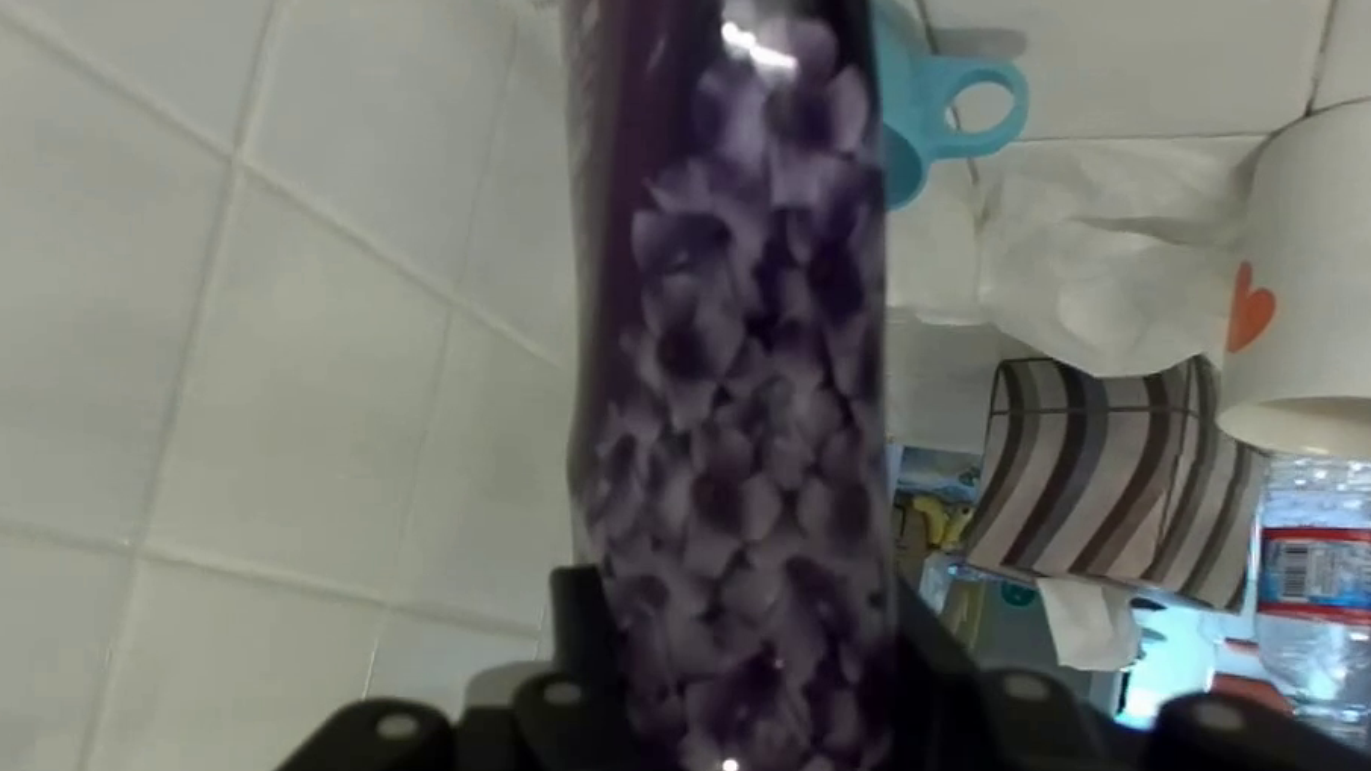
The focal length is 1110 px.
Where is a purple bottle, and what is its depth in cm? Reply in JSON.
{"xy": [724, 124], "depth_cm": 13.9}
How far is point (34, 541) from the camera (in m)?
0.271
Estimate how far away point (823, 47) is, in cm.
13.8
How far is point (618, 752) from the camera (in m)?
0.110
